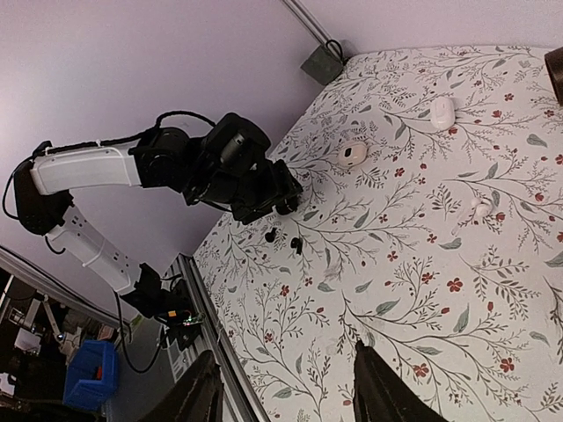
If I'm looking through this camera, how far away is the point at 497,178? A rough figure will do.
30 centimeters
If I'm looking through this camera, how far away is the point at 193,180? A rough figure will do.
37 centimeters
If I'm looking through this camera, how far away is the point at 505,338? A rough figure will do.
21 centimeters
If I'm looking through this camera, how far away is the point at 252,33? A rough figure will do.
69 centimeters
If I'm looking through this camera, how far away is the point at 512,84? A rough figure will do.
34 centimeters
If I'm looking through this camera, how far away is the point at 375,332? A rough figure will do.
31 centimeters
